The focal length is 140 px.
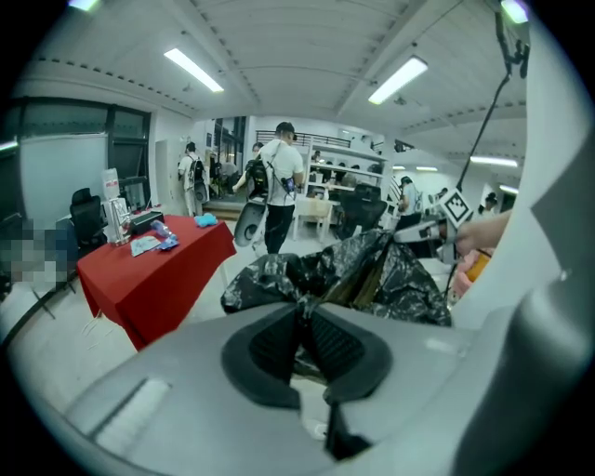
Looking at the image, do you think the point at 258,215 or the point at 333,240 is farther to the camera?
the point at 333,240

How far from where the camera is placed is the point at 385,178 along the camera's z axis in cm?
318.7

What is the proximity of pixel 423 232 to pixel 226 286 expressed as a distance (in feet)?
4.30

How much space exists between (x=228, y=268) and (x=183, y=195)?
2.42 metres

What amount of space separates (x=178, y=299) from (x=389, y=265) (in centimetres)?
80.6

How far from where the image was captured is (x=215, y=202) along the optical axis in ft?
11.62

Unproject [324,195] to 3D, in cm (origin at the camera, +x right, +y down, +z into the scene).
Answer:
(47.6, -71.1, 248.7)

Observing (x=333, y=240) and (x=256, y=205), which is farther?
(x=333, y=240)

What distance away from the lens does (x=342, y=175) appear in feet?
10.59

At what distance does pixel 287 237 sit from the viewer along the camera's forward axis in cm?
262.7

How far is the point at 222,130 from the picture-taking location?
14.418ft

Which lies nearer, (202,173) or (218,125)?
(202,173)

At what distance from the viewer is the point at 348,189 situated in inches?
116.15

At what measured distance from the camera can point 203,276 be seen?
2.279ft

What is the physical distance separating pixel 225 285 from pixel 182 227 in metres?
0.61

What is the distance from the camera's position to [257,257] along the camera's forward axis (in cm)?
189.1

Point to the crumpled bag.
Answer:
(372,275)

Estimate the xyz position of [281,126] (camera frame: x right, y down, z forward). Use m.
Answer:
(-0.170, -1.045, 1.160)
